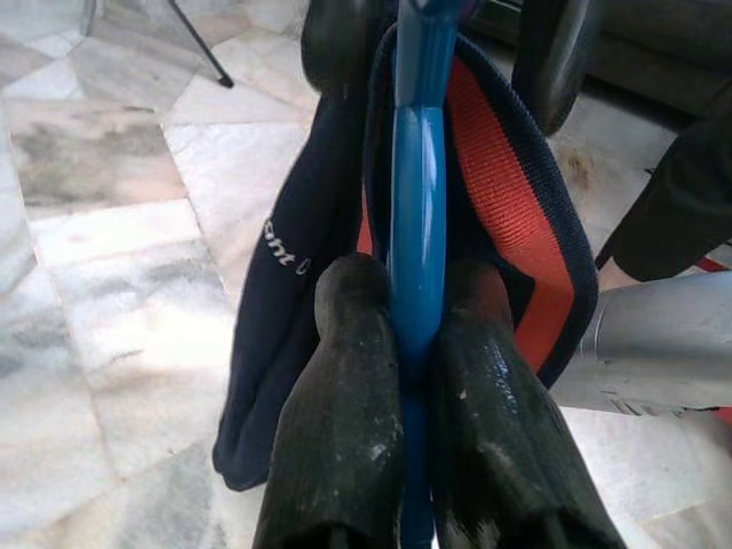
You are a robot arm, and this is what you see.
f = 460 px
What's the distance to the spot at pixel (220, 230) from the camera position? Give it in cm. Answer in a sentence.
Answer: From the viewpoint of this photo, the spot at pixel (220, 230) is 97 cm away.
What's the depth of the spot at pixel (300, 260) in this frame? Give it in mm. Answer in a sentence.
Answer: The spot at pixel (300, 260) has a depth from the camera of 178 mm.
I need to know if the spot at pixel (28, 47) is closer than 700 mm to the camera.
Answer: no
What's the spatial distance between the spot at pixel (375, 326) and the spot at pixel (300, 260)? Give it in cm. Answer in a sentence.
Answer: The estimated distance from the spot at pixel (300, 260) to the spot at pixel (375, 326) is 11 cm.
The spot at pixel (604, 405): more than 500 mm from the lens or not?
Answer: no
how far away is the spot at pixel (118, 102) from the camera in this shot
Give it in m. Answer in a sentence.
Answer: From the lens, the spot at pixel (118, 102) is about 1.11 m away.
